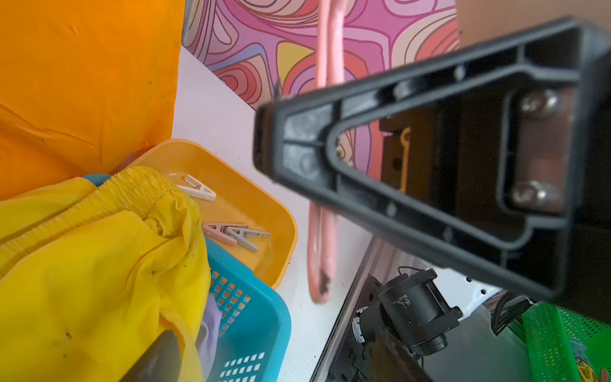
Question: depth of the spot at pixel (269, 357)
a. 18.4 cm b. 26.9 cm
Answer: b. 26.9 cm

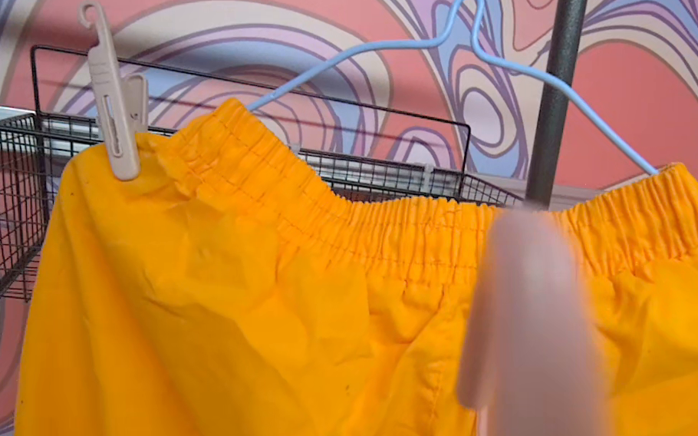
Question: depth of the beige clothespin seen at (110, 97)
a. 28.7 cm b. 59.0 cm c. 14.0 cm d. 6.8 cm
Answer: a. 28.7 cm

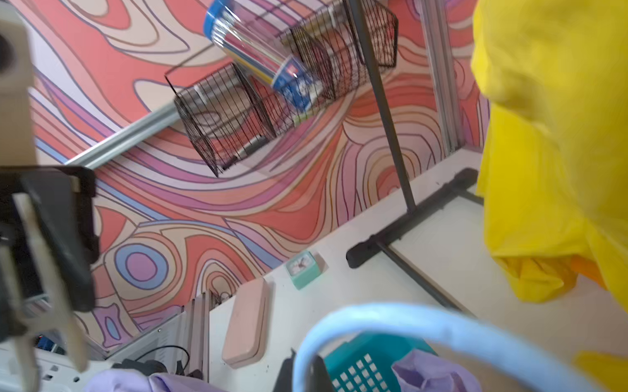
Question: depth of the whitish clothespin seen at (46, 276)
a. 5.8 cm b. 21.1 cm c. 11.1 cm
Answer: c. 11.1 cm

